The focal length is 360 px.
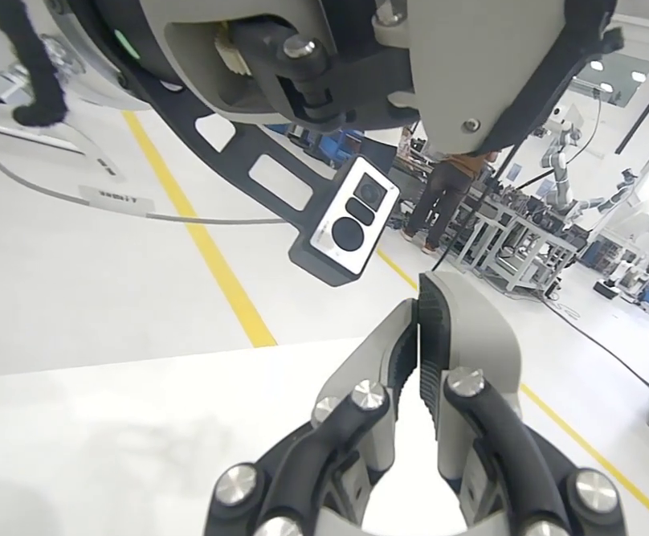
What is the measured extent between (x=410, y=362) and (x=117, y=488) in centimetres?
26.4

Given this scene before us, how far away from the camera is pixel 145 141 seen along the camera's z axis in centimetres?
297.9

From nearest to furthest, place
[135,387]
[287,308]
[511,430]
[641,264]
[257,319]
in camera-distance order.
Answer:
[511,430] → [135,387] → [257,319] → [287,308] → [641,264]

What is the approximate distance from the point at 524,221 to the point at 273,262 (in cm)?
277.7

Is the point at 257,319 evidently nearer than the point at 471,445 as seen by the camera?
No

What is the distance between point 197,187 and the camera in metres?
2.623

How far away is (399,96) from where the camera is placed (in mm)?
107

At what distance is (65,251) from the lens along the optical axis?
1.598 meters

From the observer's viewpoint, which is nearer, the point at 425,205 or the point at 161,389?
the point at 161,389

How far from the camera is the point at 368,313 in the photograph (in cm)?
206.4

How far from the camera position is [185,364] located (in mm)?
395

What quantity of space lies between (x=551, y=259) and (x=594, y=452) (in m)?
2.724

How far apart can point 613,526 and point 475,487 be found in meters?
0.029

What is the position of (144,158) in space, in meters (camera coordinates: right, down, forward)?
(-1.067, -0.670, 2.687)

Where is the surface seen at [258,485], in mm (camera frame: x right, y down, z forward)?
(-12, 43, 72)

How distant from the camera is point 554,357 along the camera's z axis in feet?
8.481

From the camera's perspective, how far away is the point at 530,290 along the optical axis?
4.010 metres

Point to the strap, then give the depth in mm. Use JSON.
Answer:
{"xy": [492, 180], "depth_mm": 3526}
